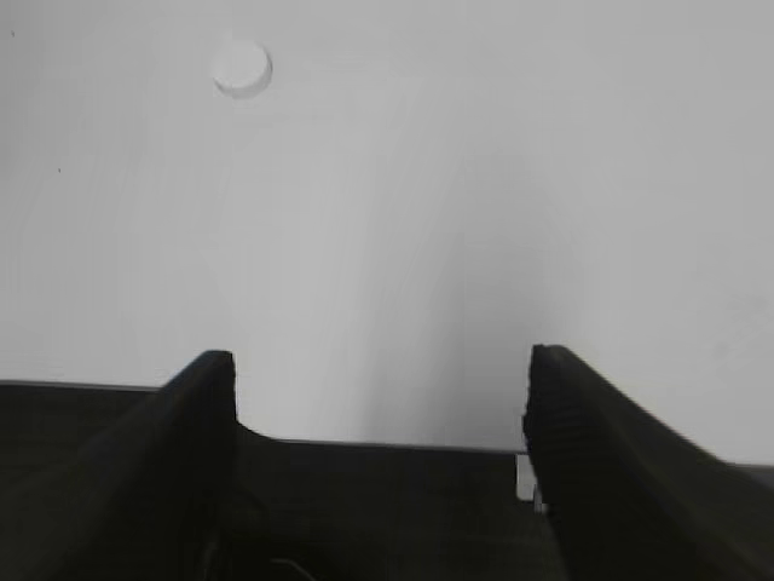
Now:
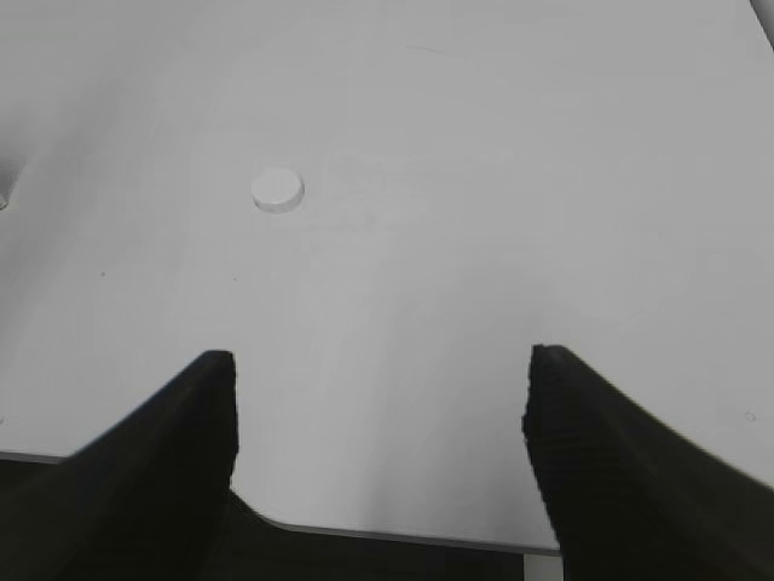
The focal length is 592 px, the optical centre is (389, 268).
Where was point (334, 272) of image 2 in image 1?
[312, 168]
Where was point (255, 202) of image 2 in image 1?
[217, 85]
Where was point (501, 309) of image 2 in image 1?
[496, 203]
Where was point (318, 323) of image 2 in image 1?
[298, 227]
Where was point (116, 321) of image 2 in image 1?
[77, 231]
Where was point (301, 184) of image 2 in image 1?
[268, 61]
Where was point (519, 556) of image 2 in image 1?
[511, 455]
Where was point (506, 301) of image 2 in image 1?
[501, 195]
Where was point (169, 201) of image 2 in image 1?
[119, 87]
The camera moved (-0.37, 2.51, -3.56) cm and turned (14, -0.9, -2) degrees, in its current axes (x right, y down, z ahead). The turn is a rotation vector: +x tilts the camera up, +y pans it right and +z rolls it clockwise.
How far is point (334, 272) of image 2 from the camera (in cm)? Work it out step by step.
Same point in image 1: (312, 168)
Lens distortion: small
Corrected for the turn = (312, 168) rotated by (-14, 0.9, 2) degrees = (323, 311)
Shift in y = 311 - 272 = 39 px
Pixels from centre = 311 - 268 = 43 px
Depth = (focal length × move down - pixels from centre × move ahead) / shift = (592 × 2.51 - 43 × (-3.56)) / 39 = (1485.92 - (-153.08)) / 39 = 1639 / 39 = 42.0 cm
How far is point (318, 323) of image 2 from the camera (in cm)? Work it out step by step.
Same point in image 1: (298, 227)
Lens distortion: small
Corrected for the turn = (298, 227) rotated by (-14, 0.9, 2) degrees = (305, 370)
Shift in y = 370 - 323 = 47 px
Pixels from centre = 370 - 268 = 102 px
Depth = (focal length × move down - pixels from centre × move ahead) / shift = (592 × 2.51 - 102 × (-3.56)) / 47 = (1485.92 - (-363.12)) / 47 = 1849.04 / 47 = 39.3 cm
